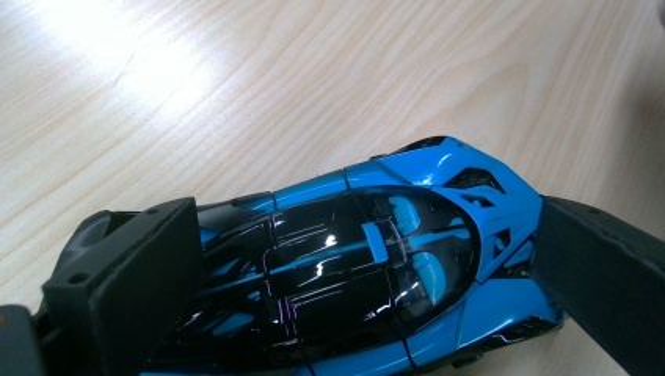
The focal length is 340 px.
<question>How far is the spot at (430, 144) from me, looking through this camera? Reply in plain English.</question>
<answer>4.6 inches.</answer>
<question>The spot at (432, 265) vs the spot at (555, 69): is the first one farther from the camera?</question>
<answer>no</answer>
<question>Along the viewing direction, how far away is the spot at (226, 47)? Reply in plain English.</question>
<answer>I'd estimate 7.3 inches.</answer>
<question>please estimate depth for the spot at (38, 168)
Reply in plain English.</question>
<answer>Depth: 6.0 inches.</answer>
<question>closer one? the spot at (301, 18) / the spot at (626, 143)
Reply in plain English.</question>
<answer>The spot at (626, 143) is closer to the camera.</answer>
